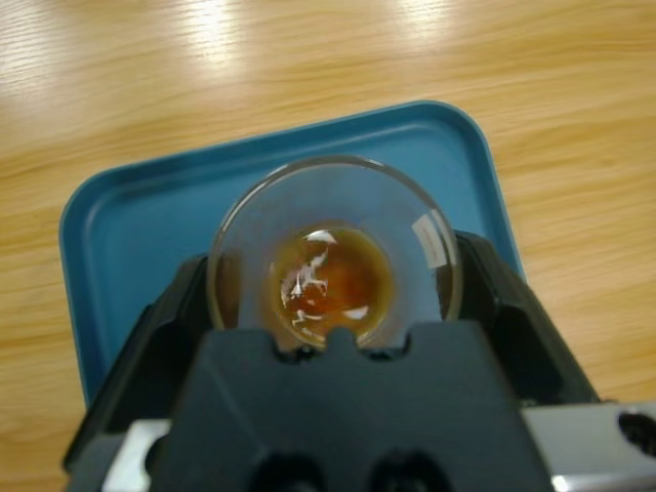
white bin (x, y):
Not in this picture
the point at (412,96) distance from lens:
7.2 inches
